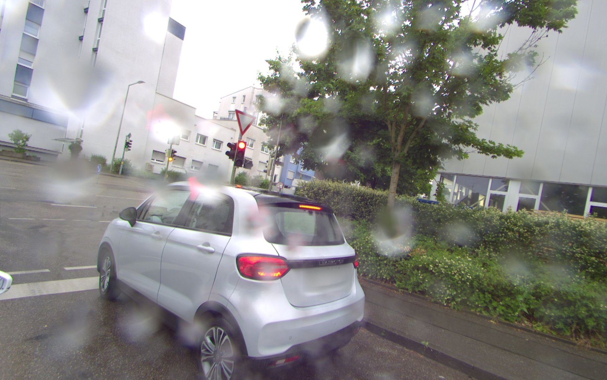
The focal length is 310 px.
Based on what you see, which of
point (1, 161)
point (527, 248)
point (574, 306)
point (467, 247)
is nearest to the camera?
point (574, 306)

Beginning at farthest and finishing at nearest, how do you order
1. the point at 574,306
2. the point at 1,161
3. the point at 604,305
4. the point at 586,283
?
the point at 1,161
the point at 586,283
the point at 574,306
the point at 604,305

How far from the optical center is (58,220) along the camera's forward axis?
882 cm

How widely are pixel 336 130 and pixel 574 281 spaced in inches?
249

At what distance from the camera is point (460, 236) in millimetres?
7194

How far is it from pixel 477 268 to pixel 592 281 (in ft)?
6.22

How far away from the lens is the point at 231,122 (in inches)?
1779

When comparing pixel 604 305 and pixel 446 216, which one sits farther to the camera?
pixel 446 216

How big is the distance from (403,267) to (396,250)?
1.19ft

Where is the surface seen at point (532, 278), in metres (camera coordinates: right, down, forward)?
(3.97, 1.34, 5.43)

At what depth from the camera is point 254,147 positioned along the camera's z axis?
4660 centimetres

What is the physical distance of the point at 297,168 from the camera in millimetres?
56355

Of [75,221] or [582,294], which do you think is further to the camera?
[75,221]

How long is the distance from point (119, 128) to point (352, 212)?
91.2 feet

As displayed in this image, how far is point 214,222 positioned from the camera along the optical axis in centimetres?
311

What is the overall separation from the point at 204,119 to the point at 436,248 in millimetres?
38166

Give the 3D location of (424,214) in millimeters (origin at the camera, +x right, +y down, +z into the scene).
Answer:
(3135, 397, 8165)

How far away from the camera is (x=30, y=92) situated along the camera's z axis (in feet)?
96.4

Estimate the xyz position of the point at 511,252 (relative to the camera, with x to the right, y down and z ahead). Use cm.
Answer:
(432, 108, 650)

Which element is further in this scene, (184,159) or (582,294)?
(184,159)

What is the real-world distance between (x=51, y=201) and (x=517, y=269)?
597 inches

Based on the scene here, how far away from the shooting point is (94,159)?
92.3 ft

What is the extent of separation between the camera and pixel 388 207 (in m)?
8.17
